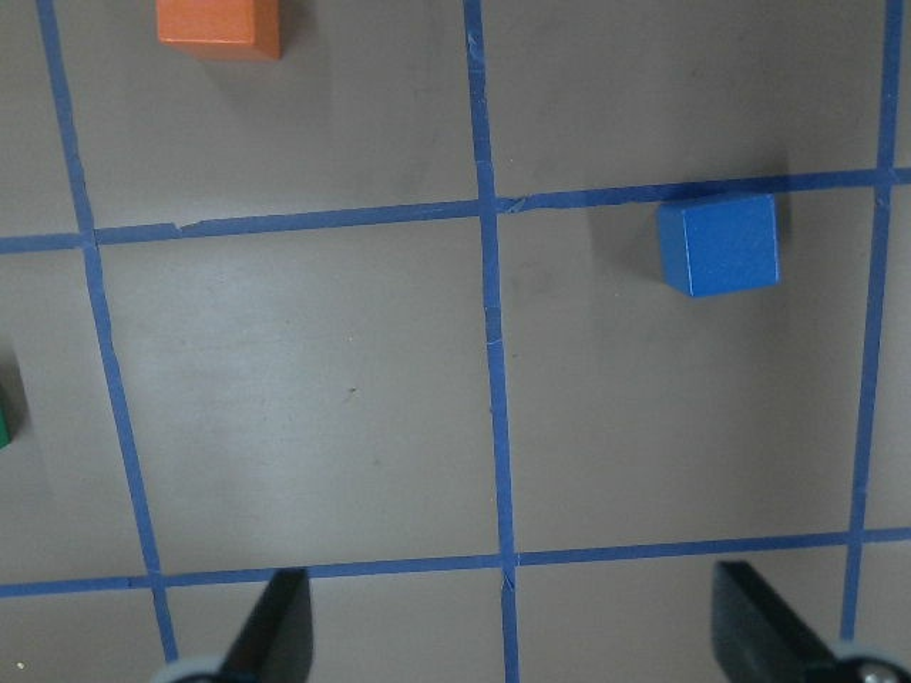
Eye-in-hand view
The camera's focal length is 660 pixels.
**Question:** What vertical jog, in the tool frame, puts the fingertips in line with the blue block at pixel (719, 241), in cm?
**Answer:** Up by 8.9 centimetres.

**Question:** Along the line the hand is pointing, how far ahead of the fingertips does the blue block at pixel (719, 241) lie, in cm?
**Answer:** About 20.1 centimetres.

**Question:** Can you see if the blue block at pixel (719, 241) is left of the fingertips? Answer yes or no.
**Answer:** no

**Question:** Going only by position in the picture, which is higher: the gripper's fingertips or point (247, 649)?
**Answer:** The gripper's fingertips.

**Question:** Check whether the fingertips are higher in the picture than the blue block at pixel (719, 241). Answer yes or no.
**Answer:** No.

